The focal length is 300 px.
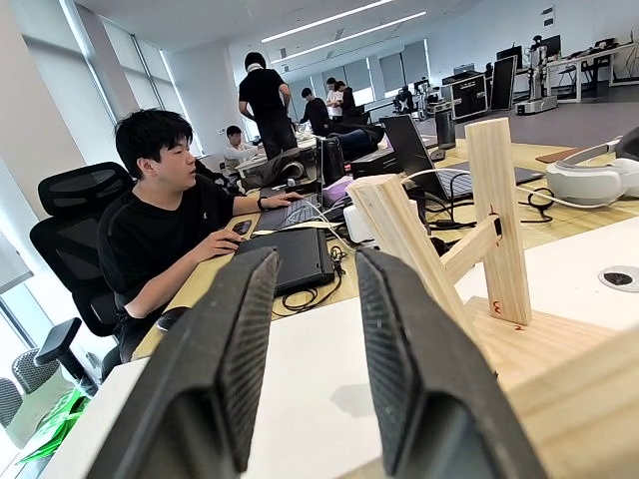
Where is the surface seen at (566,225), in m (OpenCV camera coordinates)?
(0.434, -0.039, 0.528)

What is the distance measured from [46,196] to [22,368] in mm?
819

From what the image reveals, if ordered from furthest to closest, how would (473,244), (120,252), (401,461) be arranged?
(120,252)
(473,244)
(401,461)

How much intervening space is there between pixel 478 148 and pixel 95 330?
1354mm

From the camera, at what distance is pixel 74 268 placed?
115.1 centimetres

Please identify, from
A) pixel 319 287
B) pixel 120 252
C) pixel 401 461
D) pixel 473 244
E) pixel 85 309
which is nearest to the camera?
pixel 401 461

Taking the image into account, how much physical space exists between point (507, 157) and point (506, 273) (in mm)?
117

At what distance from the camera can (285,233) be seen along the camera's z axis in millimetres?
876

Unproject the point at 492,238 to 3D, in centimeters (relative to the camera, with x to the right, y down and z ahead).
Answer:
(17.1, -0.9, 29.5)

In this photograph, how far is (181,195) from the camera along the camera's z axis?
3.413ft

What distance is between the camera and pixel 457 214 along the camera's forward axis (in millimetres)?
706

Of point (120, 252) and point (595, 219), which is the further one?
point (120, 252)

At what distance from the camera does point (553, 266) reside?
427 millimetres

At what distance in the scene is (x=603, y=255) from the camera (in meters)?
0.42

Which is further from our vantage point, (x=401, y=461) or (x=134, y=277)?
(x=134, y=277)

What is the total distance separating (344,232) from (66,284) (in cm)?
108.4

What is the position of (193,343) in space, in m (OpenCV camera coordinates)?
(-0.025, 0.019, 0.061)

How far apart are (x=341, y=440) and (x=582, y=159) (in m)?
0.75

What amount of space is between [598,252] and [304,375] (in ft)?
1.45

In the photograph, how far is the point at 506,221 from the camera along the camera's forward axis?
293 millimetres

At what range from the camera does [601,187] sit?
52.8 cm

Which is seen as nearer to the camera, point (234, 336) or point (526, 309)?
point (234, 336)

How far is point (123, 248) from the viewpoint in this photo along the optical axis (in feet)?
2.93
